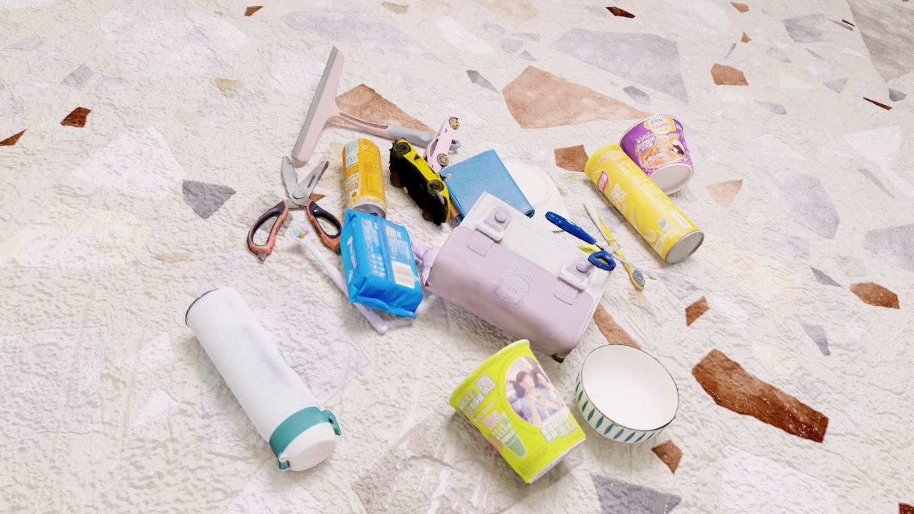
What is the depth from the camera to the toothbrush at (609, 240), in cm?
98.7
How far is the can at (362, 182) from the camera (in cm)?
95.0
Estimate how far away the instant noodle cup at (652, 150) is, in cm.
108.6
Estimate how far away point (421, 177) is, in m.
0.94
